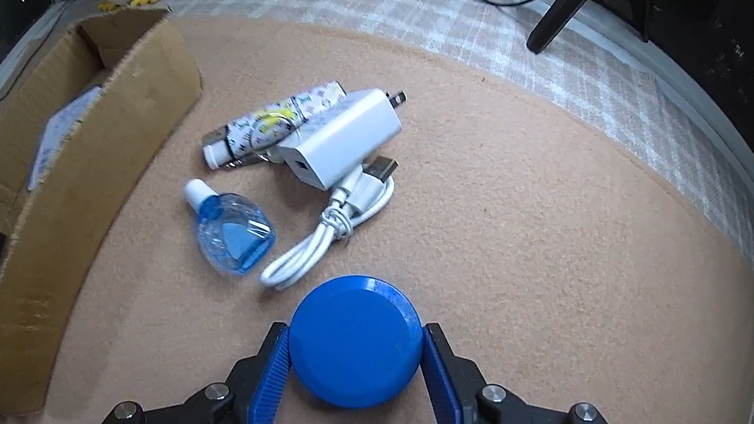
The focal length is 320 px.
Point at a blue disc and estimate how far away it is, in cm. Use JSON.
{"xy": [354, 334], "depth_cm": 11.0}
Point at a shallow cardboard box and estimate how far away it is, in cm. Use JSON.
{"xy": [116, 134], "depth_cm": 12.2}
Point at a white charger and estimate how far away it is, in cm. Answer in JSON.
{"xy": [333, 144], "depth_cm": 12.5}
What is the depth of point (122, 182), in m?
0.143
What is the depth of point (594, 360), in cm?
12.6
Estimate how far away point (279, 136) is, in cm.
15.5
